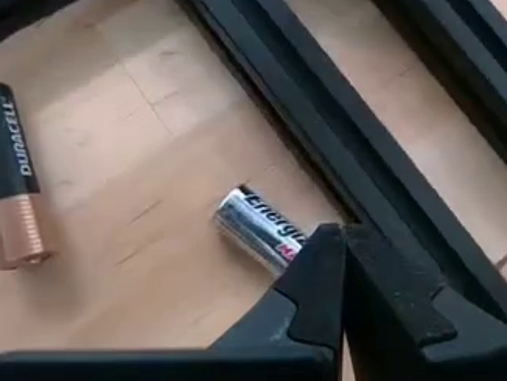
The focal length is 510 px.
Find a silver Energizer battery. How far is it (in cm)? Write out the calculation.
Location: (252, 224)
Edge pixels: (242, 248), (274, 210)
Size in the image = sqrt((274 - 242)^2 + (248 - 210)^2) = 50 px
Actual size: about 1.4 cm
Distance from the camera = focal length * actual size / size in the image = 510 * 1.4 / 50 = 14.3 cm
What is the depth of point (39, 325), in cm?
13.6
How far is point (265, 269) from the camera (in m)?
0.15
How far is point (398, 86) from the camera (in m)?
0.17
